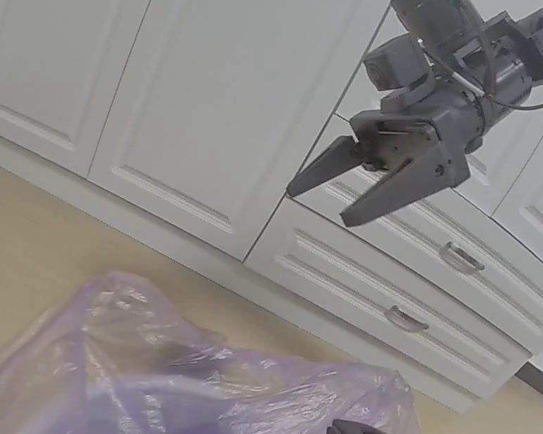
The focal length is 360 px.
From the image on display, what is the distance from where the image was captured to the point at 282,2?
2.063 feet

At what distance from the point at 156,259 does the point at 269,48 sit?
49.7 centimetres

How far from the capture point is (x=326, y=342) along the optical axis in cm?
88.4

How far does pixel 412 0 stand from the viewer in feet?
0.868

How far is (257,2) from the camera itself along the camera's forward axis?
2.060ft

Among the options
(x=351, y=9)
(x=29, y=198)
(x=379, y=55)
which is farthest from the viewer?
(x=29, y=198)

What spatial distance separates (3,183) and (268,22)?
67.6cm

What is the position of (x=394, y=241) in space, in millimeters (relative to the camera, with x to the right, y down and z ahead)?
(256, 47, 771)

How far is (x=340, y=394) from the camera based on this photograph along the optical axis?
24.8cm

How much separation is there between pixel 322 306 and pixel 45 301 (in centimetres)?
58.5

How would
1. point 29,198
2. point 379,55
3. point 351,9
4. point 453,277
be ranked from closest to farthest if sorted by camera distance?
point 379,55 < point 351,9 < point 29,198 < point 453,277

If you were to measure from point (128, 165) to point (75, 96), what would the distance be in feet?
0.626

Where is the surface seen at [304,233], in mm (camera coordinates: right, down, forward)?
(69, 33, 772)

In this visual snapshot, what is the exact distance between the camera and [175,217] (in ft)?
2.522

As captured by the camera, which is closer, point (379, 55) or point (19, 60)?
point (379, 55)

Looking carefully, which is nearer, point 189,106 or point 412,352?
point 189,106

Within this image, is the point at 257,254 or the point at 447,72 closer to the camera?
the point at 447,72

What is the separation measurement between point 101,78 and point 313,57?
1.363 feet

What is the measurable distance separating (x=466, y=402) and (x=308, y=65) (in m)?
0.944

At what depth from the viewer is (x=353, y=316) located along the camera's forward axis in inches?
33.20

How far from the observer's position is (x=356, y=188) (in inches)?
28.83

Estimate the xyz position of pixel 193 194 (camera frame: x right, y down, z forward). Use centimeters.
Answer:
(-16.0, -4.8, 75.1)

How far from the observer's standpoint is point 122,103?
68.7 centimetres
